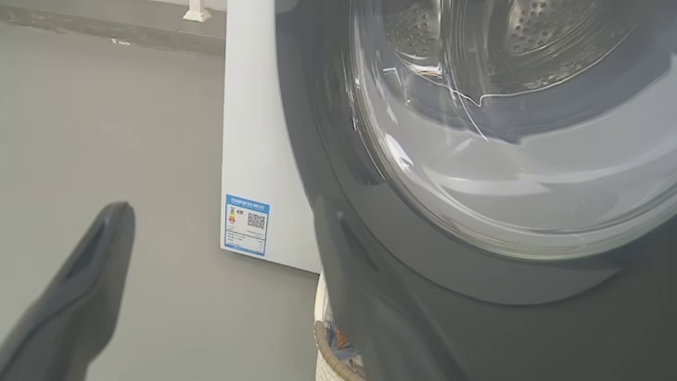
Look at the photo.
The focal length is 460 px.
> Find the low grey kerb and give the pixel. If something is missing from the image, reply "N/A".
(x=62, y=6)
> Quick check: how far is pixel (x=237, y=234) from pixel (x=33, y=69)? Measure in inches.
33.7 inches.
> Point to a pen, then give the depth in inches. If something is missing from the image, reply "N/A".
N/A
